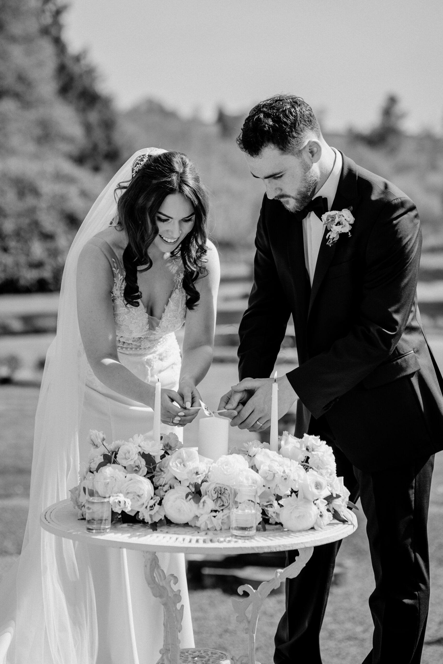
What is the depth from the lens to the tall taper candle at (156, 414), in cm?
233.0
